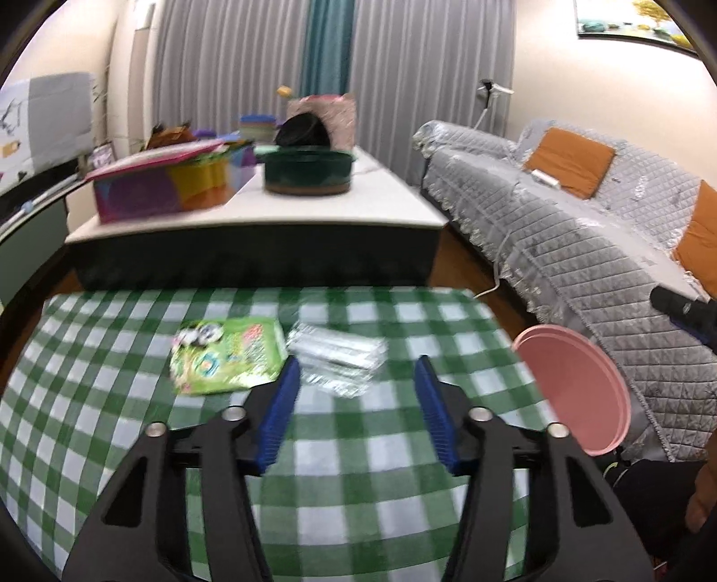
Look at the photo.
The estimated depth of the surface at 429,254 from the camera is 14.1 inches.
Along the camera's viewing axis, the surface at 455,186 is 49.1 inches out.
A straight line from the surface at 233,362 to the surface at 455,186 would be 51.8 inches long.
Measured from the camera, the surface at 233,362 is 9.5 inches away.
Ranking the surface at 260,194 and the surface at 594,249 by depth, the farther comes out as the surface at 594,249.
